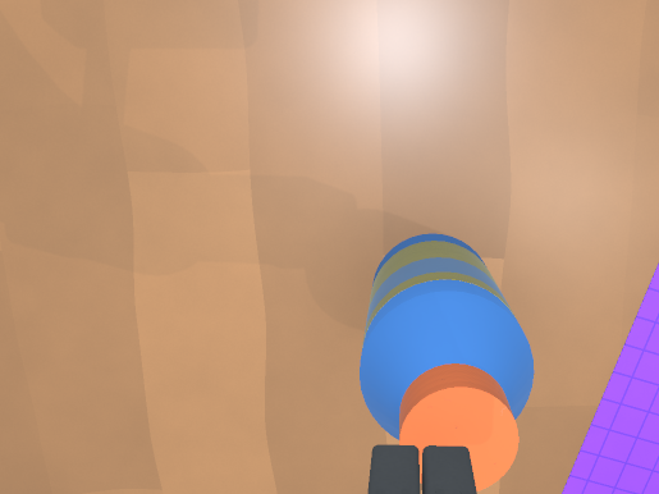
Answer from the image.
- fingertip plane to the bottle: 28 millimeters
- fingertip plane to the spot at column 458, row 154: 130 millimeters
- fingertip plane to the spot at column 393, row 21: 130 millimeters
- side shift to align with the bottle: right by 8 millimeters
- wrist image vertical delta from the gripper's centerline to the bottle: up by 15 millimeters
